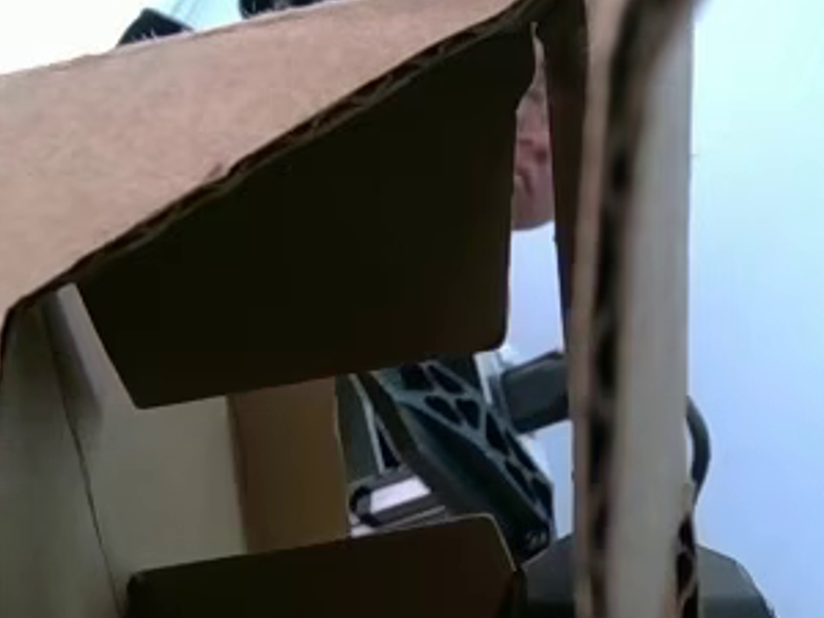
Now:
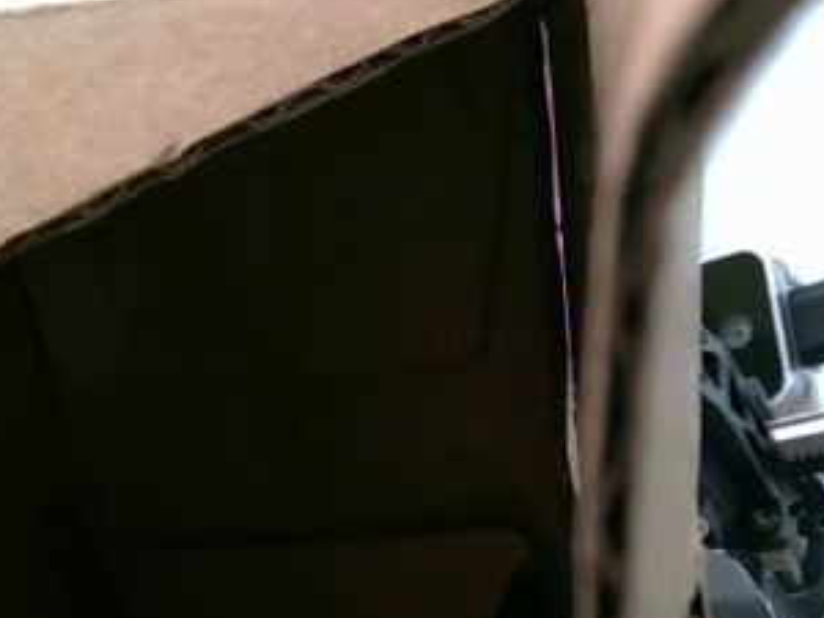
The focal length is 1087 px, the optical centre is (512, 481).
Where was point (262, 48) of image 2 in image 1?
moved
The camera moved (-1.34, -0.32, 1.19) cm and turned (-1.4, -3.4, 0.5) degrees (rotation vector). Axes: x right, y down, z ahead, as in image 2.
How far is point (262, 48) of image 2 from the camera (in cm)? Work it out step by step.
In image 1: it moved, so can't triangulate
Depth ≈ 5.5 cm
